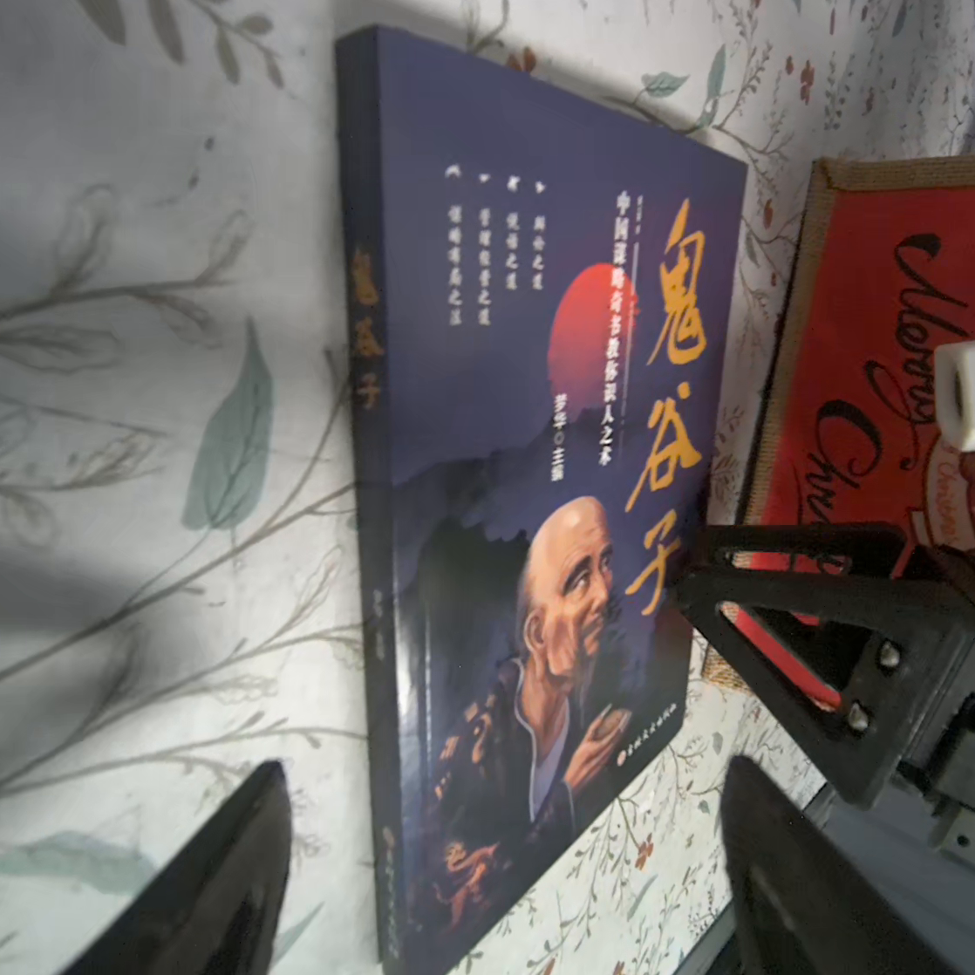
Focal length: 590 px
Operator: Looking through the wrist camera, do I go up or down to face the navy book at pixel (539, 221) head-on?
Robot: up
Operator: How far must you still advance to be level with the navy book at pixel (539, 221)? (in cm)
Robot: 8.5 centimetres
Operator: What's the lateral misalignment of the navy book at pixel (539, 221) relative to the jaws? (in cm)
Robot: 0.9 centimetres to the right
